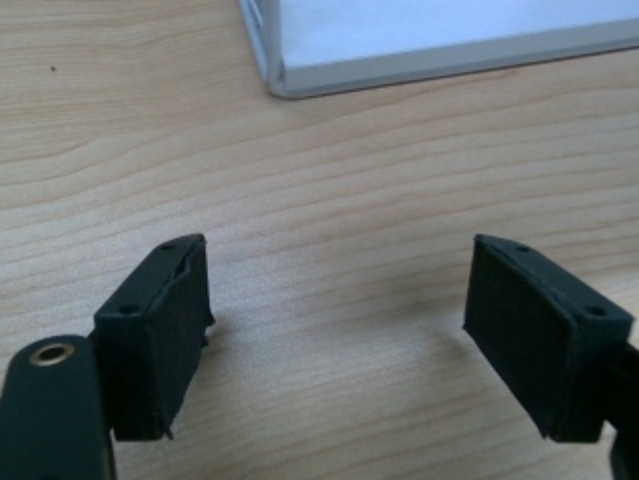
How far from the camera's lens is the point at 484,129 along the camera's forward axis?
0.495 feet

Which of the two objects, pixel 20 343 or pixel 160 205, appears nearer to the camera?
pixel 20 343

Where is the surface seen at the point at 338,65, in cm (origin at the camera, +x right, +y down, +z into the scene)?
(0.6, -5.8, 14.4)

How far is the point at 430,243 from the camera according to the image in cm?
12.6

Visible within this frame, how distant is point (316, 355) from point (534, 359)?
0.050m

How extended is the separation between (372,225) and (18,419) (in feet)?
0.319

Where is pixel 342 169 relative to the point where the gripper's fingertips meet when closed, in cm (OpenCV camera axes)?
(0.4, -3.0, 2.4)

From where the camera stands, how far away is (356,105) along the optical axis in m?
0.154

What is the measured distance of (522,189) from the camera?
0.453ft

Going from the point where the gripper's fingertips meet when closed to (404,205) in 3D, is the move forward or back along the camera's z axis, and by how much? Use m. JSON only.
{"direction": "forward", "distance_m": 0.019}

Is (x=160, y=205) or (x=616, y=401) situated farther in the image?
(x=160, y=205)

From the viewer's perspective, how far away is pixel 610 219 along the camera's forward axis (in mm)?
134

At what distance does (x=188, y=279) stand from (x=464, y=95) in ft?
0.412

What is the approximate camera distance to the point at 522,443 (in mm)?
100

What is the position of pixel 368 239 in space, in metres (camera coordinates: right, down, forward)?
(0.014, 0.000, 0.126)

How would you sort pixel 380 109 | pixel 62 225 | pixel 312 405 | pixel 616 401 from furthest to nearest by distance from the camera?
pixel 380 109, pixel 62 225, pixel 312 405, pixel 616 401

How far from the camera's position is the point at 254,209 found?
0.129 meters

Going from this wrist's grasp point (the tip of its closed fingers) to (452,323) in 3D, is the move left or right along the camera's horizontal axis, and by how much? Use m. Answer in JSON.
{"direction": "right", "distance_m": 0.031}

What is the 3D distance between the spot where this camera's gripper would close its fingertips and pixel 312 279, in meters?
0.007

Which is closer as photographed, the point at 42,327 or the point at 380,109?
the point at 42,327

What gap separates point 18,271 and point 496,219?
5.40 inches

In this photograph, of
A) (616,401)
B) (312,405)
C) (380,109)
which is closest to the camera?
(616,401)

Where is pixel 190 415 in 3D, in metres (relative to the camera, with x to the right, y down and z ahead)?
(-0.030, 0.040, 0.099)

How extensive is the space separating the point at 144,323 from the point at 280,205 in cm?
7.2

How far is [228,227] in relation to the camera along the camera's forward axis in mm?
125

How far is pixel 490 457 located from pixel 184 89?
14.5cm

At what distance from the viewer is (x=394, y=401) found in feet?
0.339
